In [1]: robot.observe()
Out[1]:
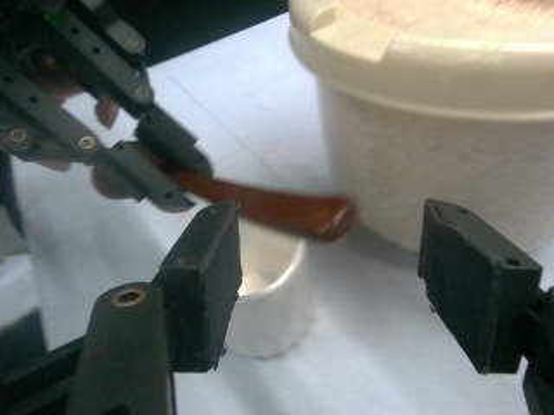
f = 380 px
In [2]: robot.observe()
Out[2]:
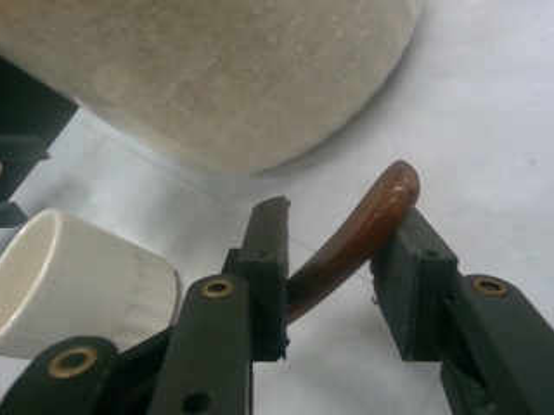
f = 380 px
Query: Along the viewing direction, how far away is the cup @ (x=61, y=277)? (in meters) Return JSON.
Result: {"estimate_m": 0.152}
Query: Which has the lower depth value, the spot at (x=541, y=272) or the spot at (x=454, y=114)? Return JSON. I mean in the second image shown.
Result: {"estimate": "spot at (x=541, y=272)"}
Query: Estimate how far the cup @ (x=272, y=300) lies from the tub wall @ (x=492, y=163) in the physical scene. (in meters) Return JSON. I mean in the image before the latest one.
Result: {"estimate_m": 0.113}
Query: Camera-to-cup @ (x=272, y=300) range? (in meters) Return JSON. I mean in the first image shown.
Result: {"estimate_m": 0.171}
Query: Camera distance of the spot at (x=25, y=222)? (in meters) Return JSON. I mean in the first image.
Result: {"estimate_m": 0.339}
